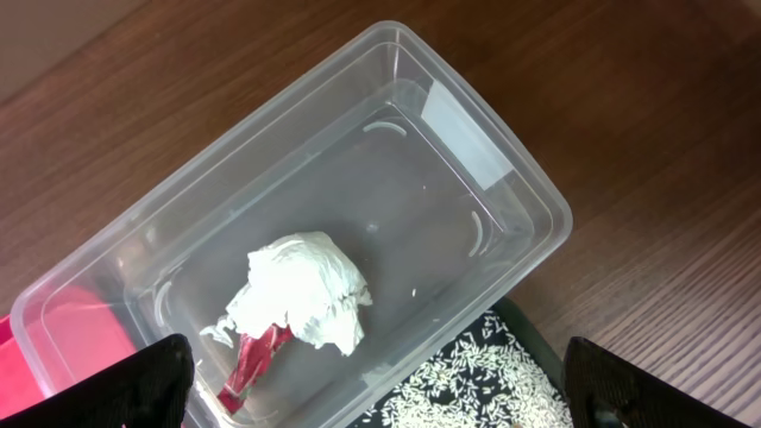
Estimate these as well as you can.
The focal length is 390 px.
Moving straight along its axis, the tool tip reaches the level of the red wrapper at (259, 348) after 15.6 cm.
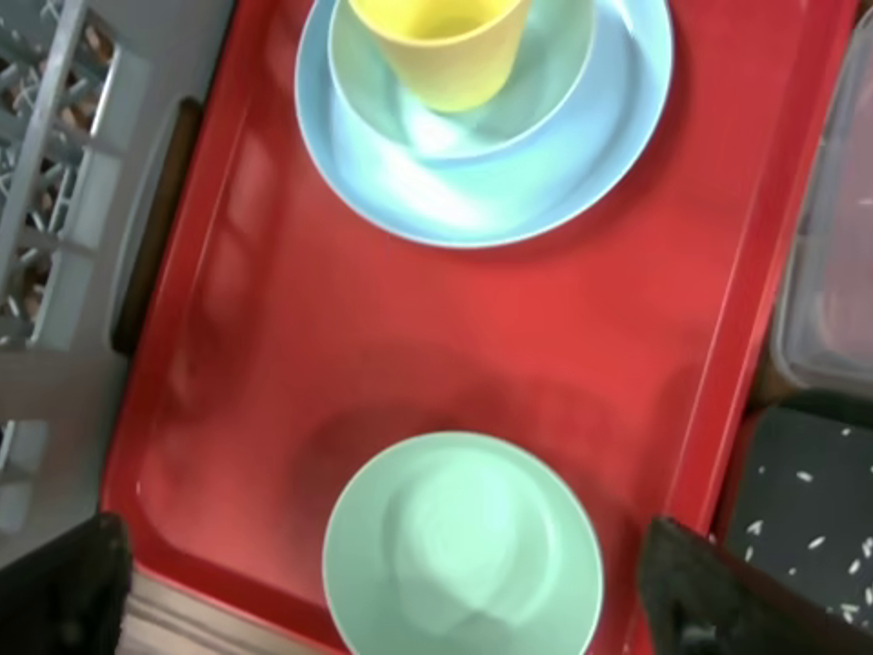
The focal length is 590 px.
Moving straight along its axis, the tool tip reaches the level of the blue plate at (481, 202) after 22.8 cm.
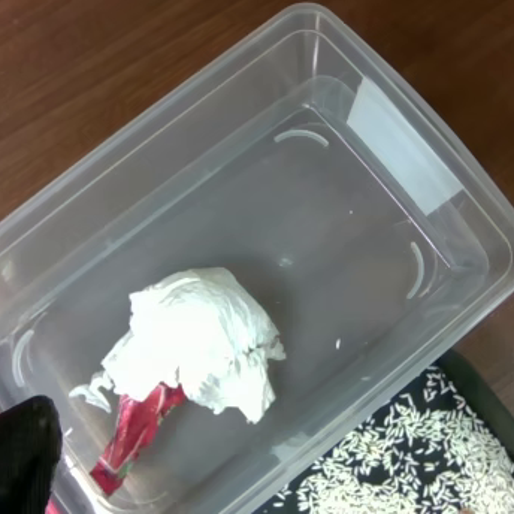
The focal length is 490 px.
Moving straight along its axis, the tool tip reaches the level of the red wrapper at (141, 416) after 15.6 cm.
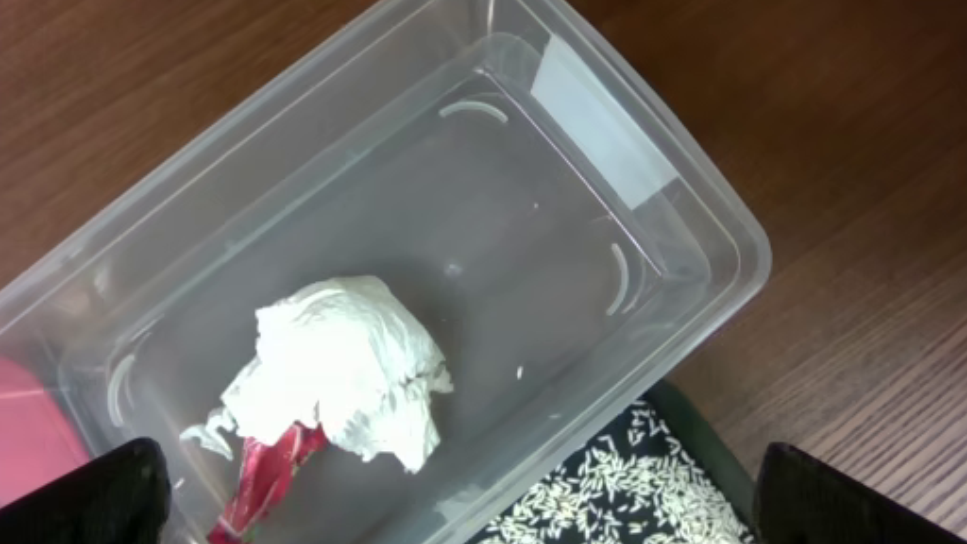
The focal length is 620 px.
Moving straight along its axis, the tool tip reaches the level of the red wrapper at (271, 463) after 15.6 cm.
